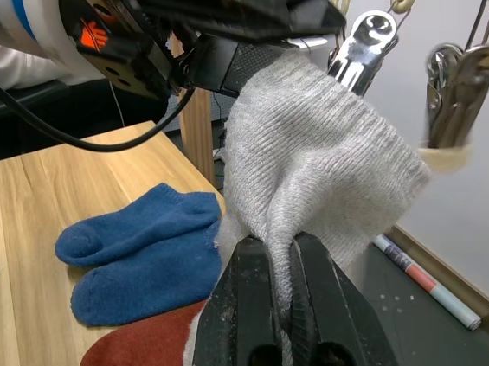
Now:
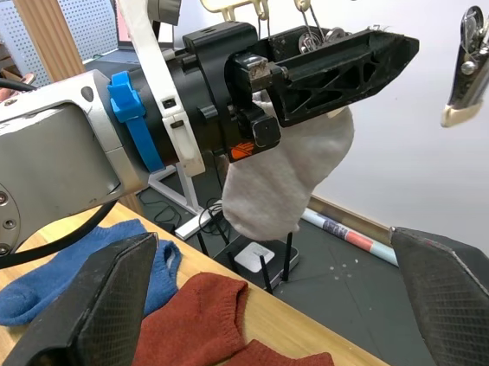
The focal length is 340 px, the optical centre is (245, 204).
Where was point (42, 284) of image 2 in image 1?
[108, 232]
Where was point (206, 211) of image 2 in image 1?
hidden
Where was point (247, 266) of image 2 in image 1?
hidden
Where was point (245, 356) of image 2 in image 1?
out of view
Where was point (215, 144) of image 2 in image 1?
moved
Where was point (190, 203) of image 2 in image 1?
hidden
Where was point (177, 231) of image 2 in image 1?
hidden
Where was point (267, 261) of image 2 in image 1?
hidden
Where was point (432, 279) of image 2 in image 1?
on the gripper
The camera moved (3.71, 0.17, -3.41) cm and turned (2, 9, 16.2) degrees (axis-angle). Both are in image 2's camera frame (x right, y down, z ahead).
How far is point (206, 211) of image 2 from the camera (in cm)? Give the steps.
Match in image 1: hidden, so can't triangulate
Estimated depth ≈ 127.6 cm
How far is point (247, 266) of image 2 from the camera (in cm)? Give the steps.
Match in image 1: hidden, so can't triangulate
Estimated depth ≈ 104.2 cm
